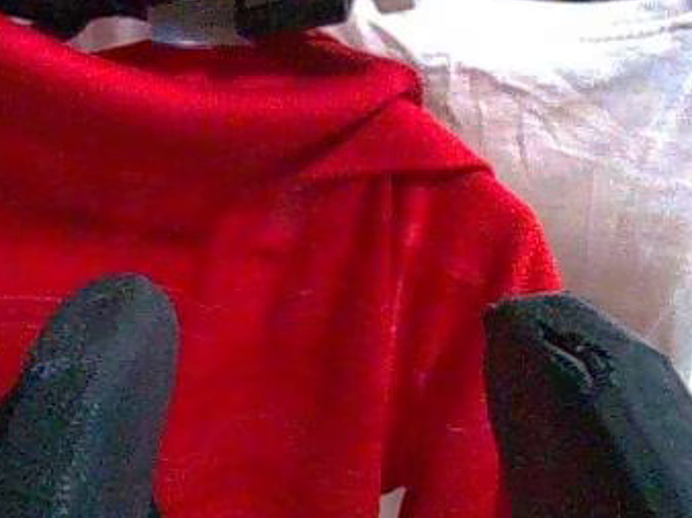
Looking at this photo, what's the depth of the red shirt @ (7, 279)? Reply in plain English. Answer: The distance from the camera to the red shirt @ (7, 279) is 0.249 m.
Find the difference in distance from the camera, the spot at pixel (564, 50) versus the spot at pixel (226, 125). Reply in plain English. Answer: The range offset of the spot at pixel (564, 50) beyond the spot at pixel (226, 125) is 0.190 m.
Could you figure out which of the spot at pixel (158, 27) and the spot at pixel (633, 134) is farther away? Reply in plain English. Answer: Seen from the camera, of the spot at pixel (158, 27) and the spot at pixel (633, 134) the further one is the spot at pixel (633, 134).
How far off is the spot at pixel (686, 82) from whoever took this picture? Reply in plain English. Answer: The distance between the lens and the spot at pixel (686, 82) is 0.403 m.
Which has the larger distance to the camera, the spot at pixel (99, 433) or the spot at pixel (338, 113)? Reply in plain English. Answer: Checking the spot at pixel (99, 433) against the spot at pixel (338, 113), the farther from the camera turns out to be the spot at pixel (338, 113).
I'm wondering how far the spot at pixel (564, 50) is from the red shirt @ (7, 279). Reply in plain English. Answer: A straight line from the red shirt @ (7, 279) to the spot at pixel (564, 50) would be 0.275 m long.
